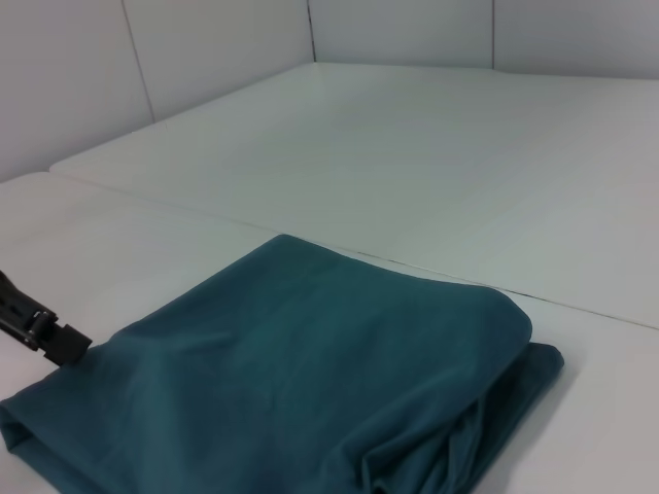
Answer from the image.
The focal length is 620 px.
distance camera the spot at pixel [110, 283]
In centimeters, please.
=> ~56.6 cm
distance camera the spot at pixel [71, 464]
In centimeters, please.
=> ~36.6 cm
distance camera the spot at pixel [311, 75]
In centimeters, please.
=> ~117.9 cm
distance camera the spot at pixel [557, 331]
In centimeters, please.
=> ~42.1 cm
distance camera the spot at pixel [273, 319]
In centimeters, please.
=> ~47.4 cm
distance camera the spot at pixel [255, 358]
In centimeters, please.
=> ~43.2 cm
